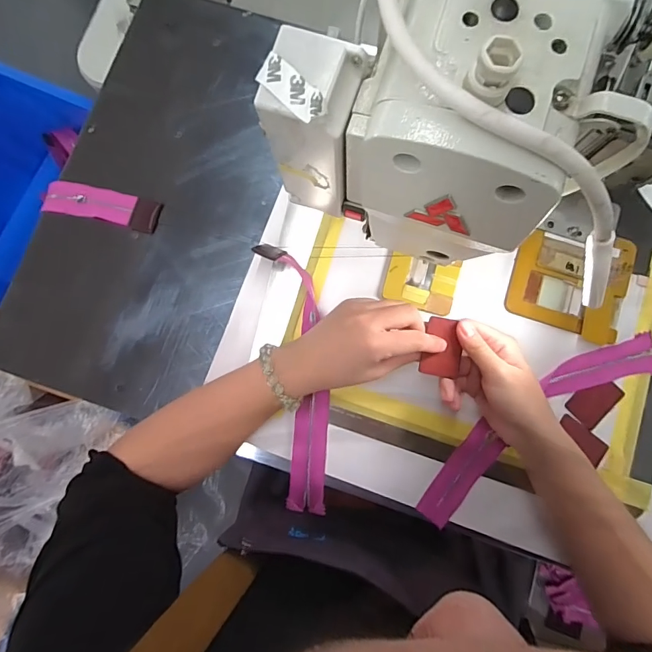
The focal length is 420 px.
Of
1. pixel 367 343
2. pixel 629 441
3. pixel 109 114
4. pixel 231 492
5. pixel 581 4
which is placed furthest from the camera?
pixel 231 492

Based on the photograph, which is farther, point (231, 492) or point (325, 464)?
point (231, 492)

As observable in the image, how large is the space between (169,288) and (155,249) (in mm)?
45

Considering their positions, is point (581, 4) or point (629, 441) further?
point (629, 441)

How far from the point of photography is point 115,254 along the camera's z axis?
0.444m

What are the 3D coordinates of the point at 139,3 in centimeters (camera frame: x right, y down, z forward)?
(-21.7, -37.6, 46.8)

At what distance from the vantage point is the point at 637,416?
408 mm

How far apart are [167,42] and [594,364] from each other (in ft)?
1.867

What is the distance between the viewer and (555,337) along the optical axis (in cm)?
41.6

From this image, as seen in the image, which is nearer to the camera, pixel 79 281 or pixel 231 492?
pixel 79 281

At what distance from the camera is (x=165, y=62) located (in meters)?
0.450

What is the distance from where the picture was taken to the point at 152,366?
43.7 centimetres

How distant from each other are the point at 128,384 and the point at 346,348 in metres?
0.239

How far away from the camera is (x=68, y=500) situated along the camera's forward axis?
0.369m

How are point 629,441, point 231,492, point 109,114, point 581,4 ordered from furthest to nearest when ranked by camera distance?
point 231,492, point 109,114, point 629,441, point 581,4

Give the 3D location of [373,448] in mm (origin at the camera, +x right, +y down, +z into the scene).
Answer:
(48, 120, 428)

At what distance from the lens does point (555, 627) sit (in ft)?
2.123

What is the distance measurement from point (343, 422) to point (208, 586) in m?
0.175

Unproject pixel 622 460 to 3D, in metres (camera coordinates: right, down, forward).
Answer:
(0.285, 0.128, 0.404)

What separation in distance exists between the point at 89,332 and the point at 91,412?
7.49 inches

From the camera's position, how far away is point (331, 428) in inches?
16.75

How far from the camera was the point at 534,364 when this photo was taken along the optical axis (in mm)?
419

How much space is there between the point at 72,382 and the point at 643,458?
56.3 centimetres
